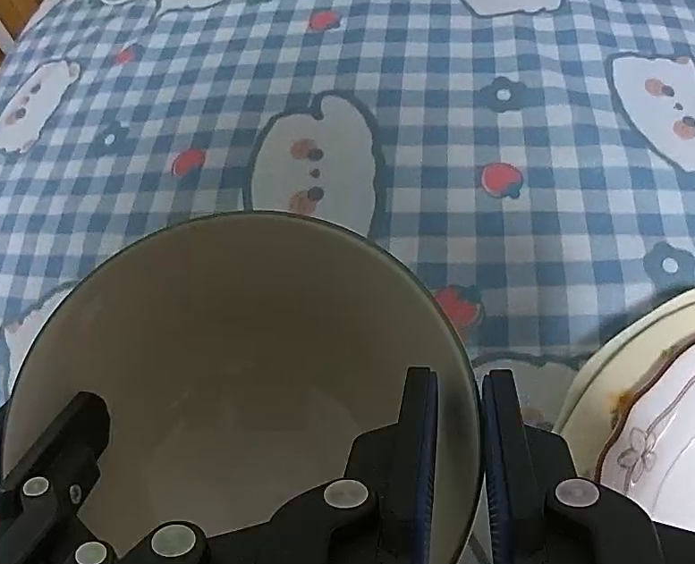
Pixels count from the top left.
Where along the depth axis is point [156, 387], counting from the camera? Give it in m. About 0.163 m
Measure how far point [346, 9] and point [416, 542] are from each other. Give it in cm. About 37.3 cm
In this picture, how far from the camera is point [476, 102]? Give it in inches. About 12.2 in
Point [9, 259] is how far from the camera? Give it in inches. About 12.7 in
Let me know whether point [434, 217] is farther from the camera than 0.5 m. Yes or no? No
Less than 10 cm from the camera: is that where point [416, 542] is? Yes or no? Yes
